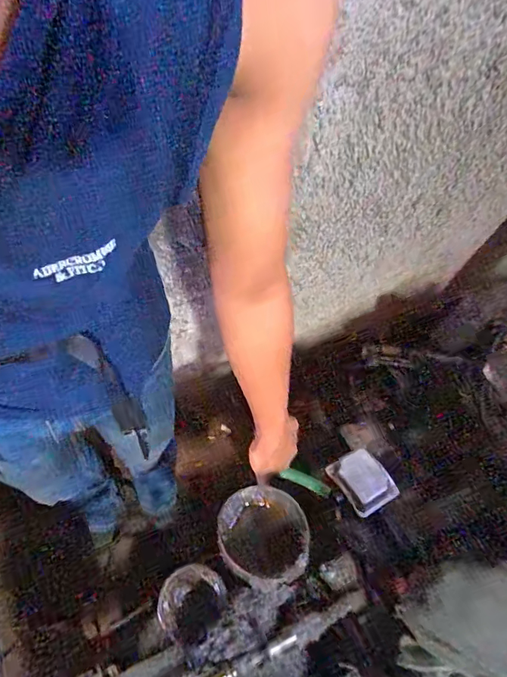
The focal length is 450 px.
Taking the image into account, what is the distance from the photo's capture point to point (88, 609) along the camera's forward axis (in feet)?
3.52

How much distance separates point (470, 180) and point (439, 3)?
50.2 cm

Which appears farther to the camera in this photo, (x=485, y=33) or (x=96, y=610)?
(x=96, y=610)

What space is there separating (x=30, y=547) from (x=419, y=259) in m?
1.30

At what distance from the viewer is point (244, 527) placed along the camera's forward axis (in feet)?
2.01

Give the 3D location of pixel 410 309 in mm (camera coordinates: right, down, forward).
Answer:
(464, -86, 1339)

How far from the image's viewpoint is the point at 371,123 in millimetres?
857

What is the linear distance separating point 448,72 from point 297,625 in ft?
3.09

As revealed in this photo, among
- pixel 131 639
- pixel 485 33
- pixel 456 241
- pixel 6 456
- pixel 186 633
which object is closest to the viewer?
pixel 186 633

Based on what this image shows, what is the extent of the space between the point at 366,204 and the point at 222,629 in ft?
2.90

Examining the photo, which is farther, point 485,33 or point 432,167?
point 432,167

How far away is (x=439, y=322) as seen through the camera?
1311 mm

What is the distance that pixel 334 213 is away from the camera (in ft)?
3.32

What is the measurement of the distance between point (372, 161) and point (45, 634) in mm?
1297

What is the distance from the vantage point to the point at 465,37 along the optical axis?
2.657ft

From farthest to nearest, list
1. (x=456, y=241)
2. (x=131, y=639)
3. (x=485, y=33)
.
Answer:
(x=456, y=241), (x=131, y=639), (x=485, y=33)

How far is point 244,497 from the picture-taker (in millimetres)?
637

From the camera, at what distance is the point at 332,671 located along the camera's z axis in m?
0.48

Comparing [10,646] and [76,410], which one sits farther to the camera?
[10,646]

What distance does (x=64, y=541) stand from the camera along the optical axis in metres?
1.13

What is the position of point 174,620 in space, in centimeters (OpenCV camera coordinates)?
(-9.7, 34.5, 55.6)

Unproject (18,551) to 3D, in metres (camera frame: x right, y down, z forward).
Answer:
(-0.597, 0.541, 1.153)

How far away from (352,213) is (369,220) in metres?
0.07
